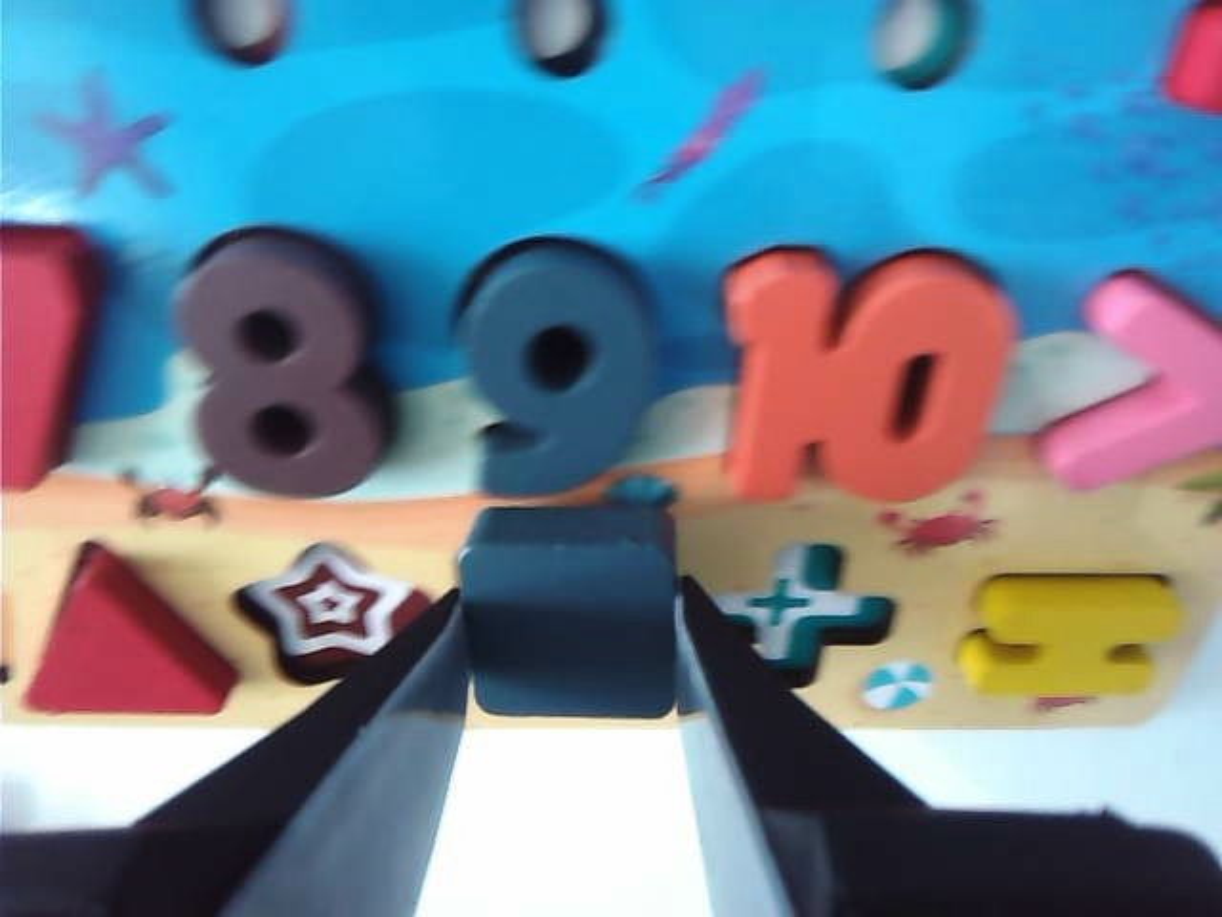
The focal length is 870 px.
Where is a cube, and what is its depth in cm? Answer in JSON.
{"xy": [569, 608], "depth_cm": 12.8}
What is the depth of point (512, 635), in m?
0.130
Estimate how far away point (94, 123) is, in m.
0.109
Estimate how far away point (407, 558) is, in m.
0.148
